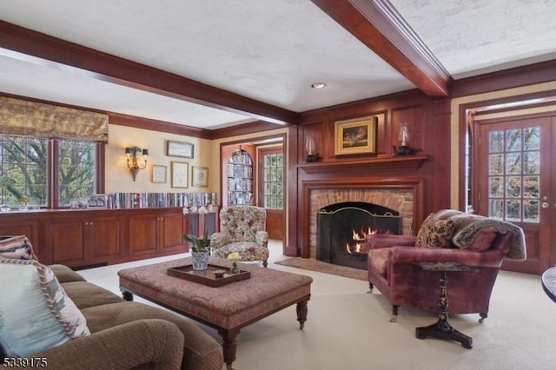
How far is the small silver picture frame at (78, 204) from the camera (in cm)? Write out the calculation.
Opposite edges: (69, 204), (88, 203)
True size ≈ 28.2 cm
Size in pixels = sqrt((88 - 69)^2 + (204 - 203)^2) = 19 px
Focal length ≈ 320 px
Depth = focal length * true size / size in pixels = 320 * 28.2 / 19 = 474.9 cm
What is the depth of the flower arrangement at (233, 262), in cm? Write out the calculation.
Opposite edges: (231, 252), (237, 272)
True size ≈ 17.1 cm
Size in pixels = sqrt((237 - 231)^2 + (272 - 252)^2) = 21 px
Depth = focal length * true size / size in pixels = 320 * 17.1 / 21 = 260.6 cm
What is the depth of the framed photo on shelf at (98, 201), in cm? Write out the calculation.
Opposite edges: (87, 200), (107, 200)
True size ≈ 31.5 cm
Size in pixels = 107 - 87 = 20 px
Depth = focal length * true size / size in pixels = 320 * 31.5 / 20 = 504.0 cm
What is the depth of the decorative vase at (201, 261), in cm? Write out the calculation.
Opposite edges: (200, 251), (200, 270)
True size ≈ 16.3 cm
Size in pixels = 270 - 251 = 19 px
Depth = focal length * true size / size in pixels = 320 * 16.3 / 19 = 274.5 cm
